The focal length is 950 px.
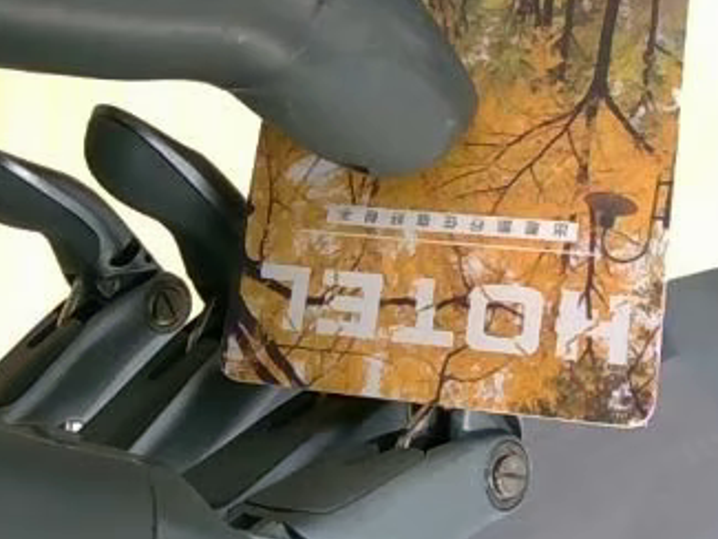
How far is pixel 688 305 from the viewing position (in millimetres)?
1464

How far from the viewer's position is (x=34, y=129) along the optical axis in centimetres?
31.7

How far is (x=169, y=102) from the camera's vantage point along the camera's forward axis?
0.336 m

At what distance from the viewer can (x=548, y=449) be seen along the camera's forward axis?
228.3 cm

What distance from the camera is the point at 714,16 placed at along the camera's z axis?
1.418 ft
